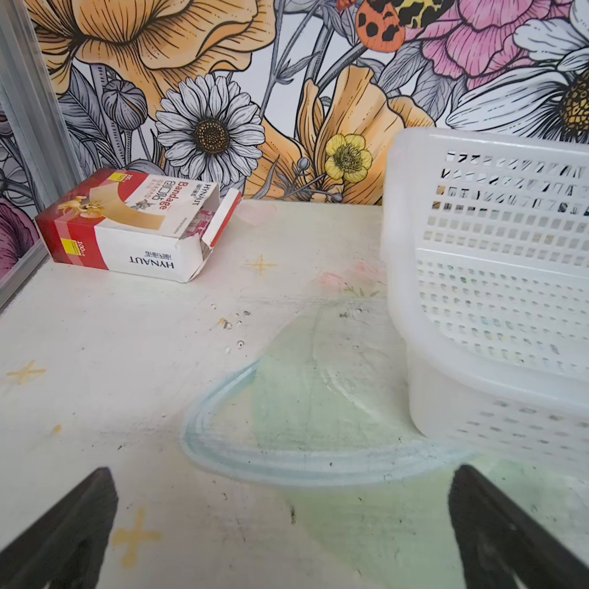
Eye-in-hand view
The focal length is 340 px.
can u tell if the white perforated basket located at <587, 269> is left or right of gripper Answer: right
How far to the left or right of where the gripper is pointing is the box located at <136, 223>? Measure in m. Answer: 0.130 m to the left
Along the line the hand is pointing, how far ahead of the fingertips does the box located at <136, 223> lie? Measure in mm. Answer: around 229 mm
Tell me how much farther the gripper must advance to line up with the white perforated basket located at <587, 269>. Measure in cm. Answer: around 24.2 cm
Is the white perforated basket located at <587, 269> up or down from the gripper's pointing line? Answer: down
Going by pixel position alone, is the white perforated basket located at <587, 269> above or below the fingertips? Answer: above
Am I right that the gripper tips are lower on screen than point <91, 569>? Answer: no
